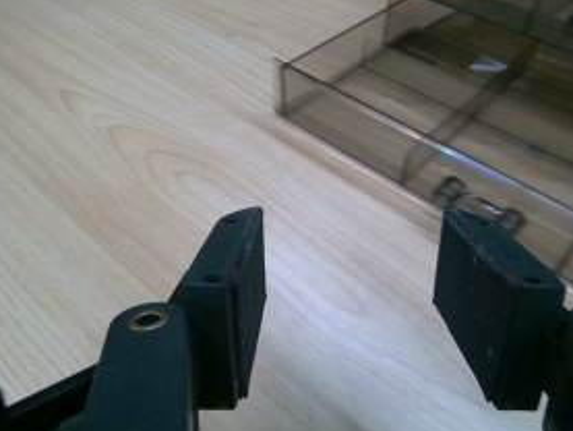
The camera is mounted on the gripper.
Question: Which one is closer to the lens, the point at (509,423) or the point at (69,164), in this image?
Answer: I'd say the point at (509,423).

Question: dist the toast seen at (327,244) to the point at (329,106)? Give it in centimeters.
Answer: I can't spot any toast.

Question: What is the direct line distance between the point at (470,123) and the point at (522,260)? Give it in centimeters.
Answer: 17.2 cm

